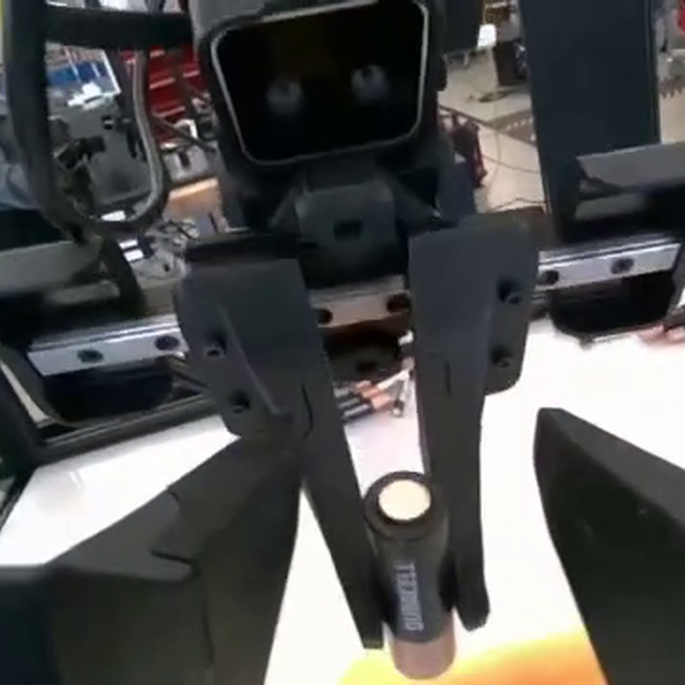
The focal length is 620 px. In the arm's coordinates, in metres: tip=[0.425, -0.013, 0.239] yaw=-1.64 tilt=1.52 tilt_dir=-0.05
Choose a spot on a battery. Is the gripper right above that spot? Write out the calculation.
Battery: pixel (404, 507)
Spot straight below the gripper: (446, 527)
Gap right in the picture ≈ -0.004 m
Gap up in the picture ≈ -0.010 m, after correcting for the viewing angle (in raw pixels, the point is above the landing spot)
Picture right, in the arm's axes = (cos(yaw), sin(yaw)) = (cos(-1.64), sin(-1.64)) = (-0.069, -0.998)
Picture up, in the arm's axes = (-sin(yaw), cos(yaw)) = (0.998, -0.069)
Move = gap right × picture right + gap up × picture up = -0.004 × (-0.069, -0.998) + (-0.010) × (0.998, -0.069) = (-0.010, 0.005) m
Goal = tip + move = (0.425, -0.013) + (-0.010, 0.005) = (0.415, -0.008) m
Length of the move = √((-0.010)² + 0.005²) = 0.011 m
Lined up (within 0.02 m)? 0.011 < 0.02, so yes
